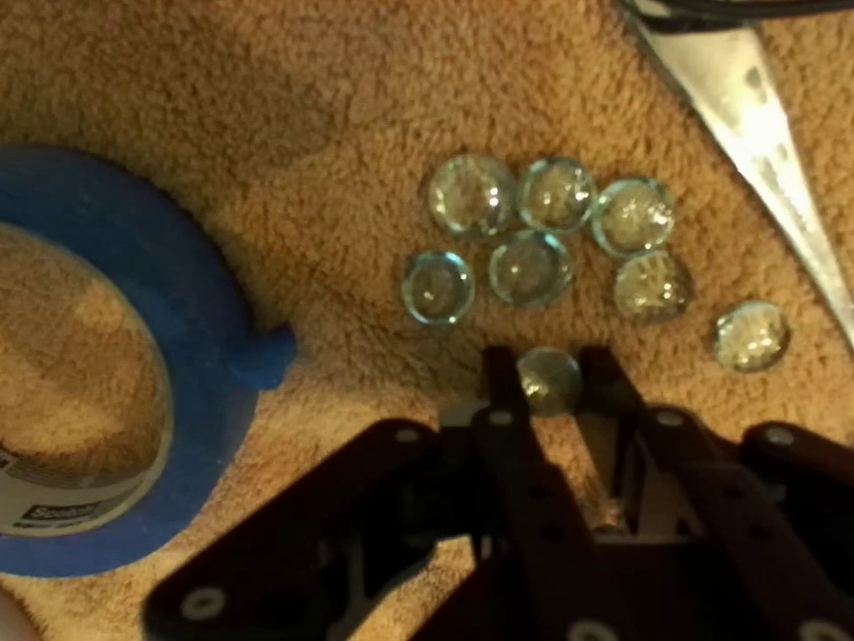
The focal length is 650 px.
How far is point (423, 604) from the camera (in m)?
0.20
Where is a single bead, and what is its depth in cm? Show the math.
Position in the image: (750, 336)
Opposite edges: (713, 336), (789, 336)
Span in the image = 789 - 713 = 76 px
Physical span: about 1.8 cm
Depth = focal length * physical span / span in the image = 650 * 1.8 / 76 = 15.4 cm
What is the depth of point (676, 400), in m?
0.17
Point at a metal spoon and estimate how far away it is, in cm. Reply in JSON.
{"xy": [785, 191], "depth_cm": 15.0}
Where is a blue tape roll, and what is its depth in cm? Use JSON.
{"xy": [203, 285], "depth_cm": 14.8}
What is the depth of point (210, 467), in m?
0.16
